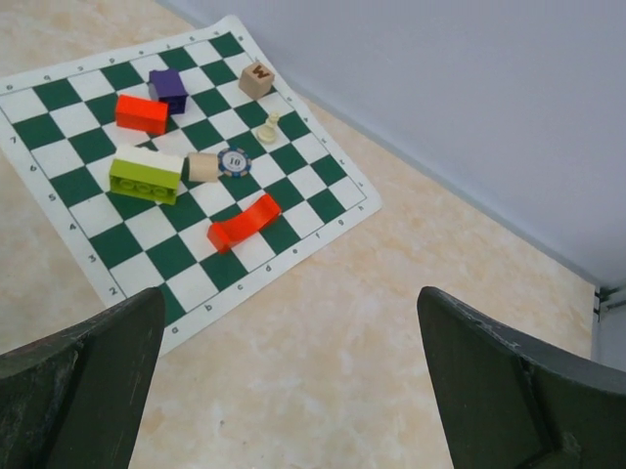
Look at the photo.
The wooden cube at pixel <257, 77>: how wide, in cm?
The wooden cube at pixel <257, 77> has a width of 4.1 centimeters.

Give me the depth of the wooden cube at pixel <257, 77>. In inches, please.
The wooden cube at pixel <257, 77> has a depth from the camera of 20.4 inches.

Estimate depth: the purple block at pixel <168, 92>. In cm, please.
The z-distance from the camera to the purple block at pixel <168, 92> is 46.0 centimeters.

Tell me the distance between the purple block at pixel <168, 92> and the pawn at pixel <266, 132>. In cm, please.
The segment joining the purple block at pixel <168, 92> and the pawn at pixel <266, 132> has a length of 11.8 centimeters.

